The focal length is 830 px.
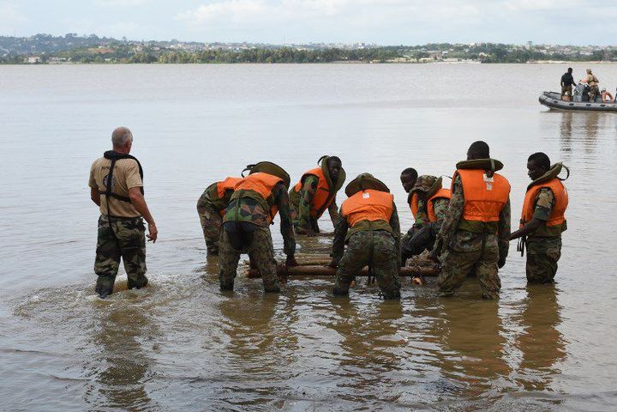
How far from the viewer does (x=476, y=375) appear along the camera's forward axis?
713 cm

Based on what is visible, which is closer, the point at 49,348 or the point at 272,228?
the point at 49,348

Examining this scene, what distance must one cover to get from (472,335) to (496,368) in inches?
38.4

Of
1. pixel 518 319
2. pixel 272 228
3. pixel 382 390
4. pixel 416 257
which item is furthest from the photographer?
pixel 272 228

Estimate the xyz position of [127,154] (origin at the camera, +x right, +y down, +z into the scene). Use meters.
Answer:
(-1.94, -0.55, 8.84)

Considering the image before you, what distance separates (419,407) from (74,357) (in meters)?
3.24

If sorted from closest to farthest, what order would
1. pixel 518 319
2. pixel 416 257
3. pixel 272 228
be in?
1. pixel 518 319
2. pixel 416 257
3. pixel 272 228

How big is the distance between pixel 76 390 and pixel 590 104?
34951 mm

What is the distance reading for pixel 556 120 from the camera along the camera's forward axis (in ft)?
120

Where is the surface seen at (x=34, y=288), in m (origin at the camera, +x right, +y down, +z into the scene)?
(-3.39, 1.02, 10.24)

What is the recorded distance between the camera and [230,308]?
9.26 metres

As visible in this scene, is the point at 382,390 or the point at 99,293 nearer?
the point at 382,390

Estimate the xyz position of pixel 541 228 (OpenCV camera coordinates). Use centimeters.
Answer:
(275, 27, 976)

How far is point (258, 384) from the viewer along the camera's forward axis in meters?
6.97

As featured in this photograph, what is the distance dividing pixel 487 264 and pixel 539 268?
4.47 ft

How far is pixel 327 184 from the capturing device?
11.9m

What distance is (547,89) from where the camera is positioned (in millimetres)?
74000

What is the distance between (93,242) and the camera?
13250mm

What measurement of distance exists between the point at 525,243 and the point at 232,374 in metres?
4.42

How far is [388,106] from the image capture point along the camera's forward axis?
4753 cm

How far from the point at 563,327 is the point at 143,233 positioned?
15.1ft

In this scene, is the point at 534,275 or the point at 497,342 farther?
the point at 534,275

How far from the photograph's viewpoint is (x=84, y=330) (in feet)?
27.5
